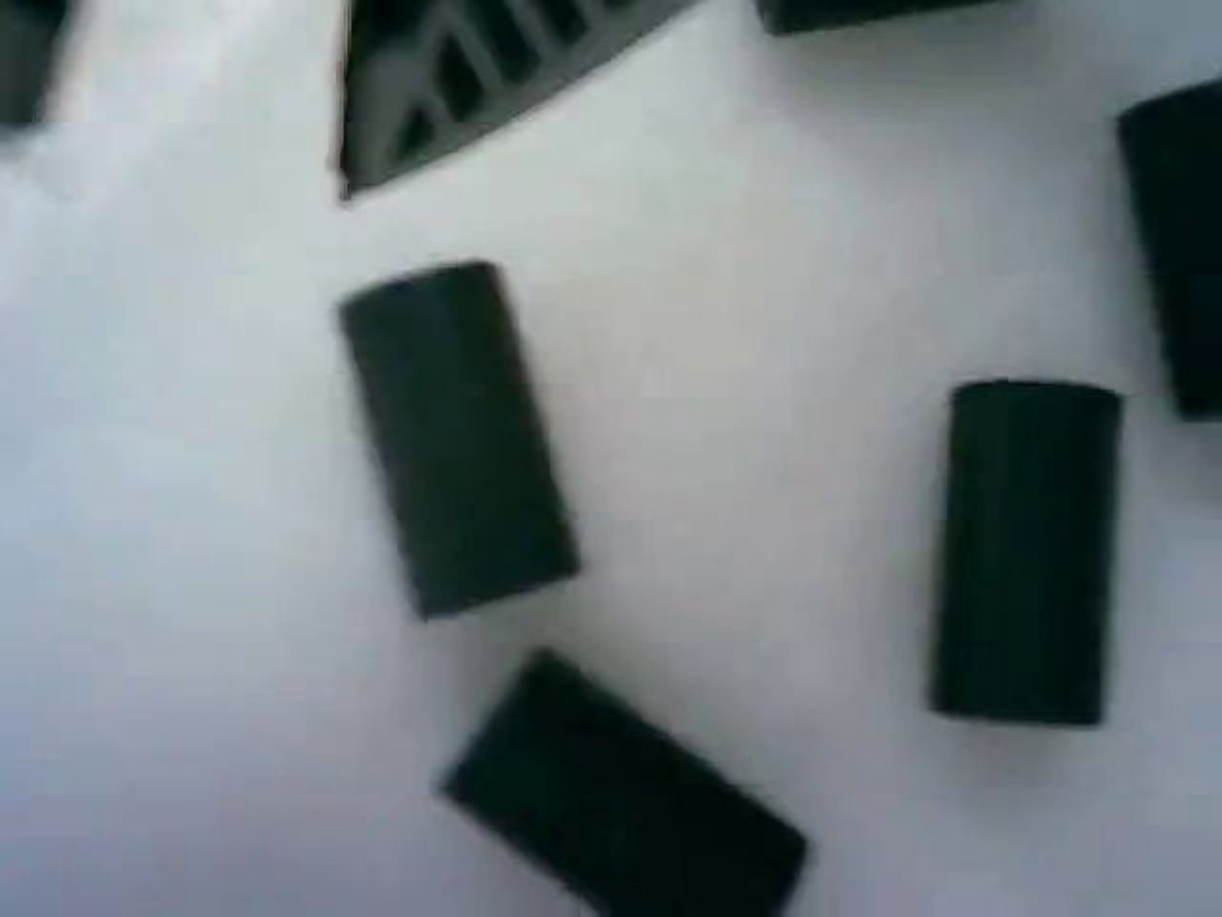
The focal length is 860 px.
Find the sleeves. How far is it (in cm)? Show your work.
Pixel: (459, 438)
Opposite edges: (415, 275), (500, 599)
Size in the image = sqrt((500 - 415)**2 + (599 - 275)**2) = 335 px
Real size ~ 7.6 cm
Depth = focal length * real size / size in the image = 860 * 7.6 / 335 = 19.5 cm
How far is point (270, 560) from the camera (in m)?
0.212
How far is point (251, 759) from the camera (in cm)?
21.2
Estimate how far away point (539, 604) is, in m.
0.221
